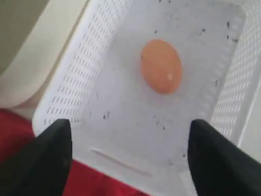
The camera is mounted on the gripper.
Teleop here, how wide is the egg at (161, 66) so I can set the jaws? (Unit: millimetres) Best guess: 44 millimetres.
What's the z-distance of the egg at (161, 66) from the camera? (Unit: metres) The camera is 0.281 metres from the egg at (161, 66).
